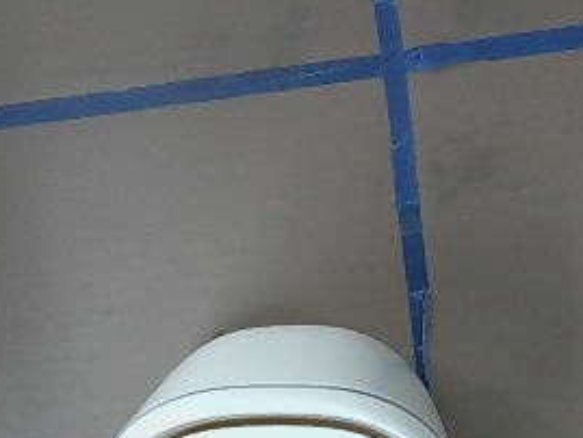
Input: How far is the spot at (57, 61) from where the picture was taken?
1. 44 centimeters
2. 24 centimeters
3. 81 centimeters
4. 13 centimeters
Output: 1
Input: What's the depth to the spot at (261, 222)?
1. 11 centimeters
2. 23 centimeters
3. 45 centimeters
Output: 3
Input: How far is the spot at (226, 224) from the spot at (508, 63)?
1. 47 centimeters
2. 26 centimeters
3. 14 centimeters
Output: 3
